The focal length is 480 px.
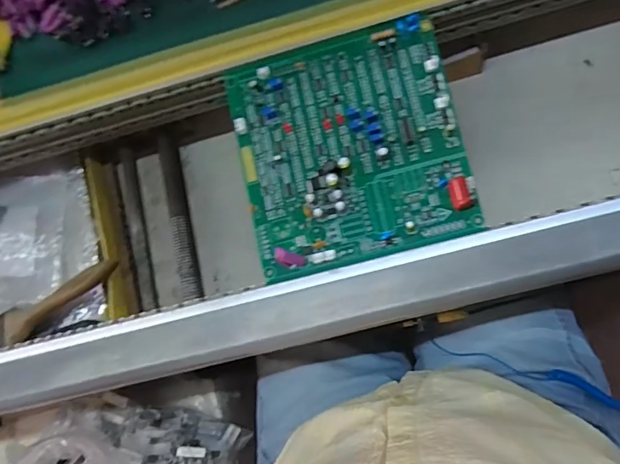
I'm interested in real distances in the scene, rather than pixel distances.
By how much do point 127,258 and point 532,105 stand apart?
0.442 m

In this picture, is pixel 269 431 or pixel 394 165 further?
pixel 269 431

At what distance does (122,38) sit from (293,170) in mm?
200

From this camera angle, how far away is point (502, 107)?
474 millimetres

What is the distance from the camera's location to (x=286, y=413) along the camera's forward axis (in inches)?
20.07

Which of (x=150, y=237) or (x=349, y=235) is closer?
(x=349, y=235)

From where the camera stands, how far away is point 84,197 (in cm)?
54.0

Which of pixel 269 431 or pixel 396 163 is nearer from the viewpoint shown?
pixel 396 163

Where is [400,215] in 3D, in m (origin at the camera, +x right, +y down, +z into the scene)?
(0.073, -0.012, 0.373)

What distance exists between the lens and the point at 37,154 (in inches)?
20.08

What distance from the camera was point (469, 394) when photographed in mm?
399

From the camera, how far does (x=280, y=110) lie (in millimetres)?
415

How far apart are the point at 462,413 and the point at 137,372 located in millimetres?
263

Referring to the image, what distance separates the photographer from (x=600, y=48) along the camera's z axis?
455 millimetres

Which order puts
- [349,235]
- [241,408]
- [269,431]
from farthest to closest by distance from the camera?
[241,408]
[269,431]
[349,235]

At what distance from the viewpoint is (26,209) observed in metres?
0.541

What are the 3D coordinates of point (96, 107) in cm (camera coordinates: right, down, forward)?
(-18.5, -10.8, 46.2)

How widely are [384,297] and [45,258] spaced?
1.202 ft

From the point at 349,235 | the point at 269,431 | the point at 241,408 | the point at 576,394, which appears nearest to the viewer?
the point at 349,235

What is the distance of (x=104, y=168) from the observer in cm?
54.4

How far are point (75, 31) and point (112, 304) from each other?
24.8 centimetres

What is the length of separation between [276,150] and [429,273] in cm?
16.2

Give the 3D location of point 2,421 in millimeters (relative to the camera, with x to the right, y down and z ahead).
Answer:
(-389, 247, 648)
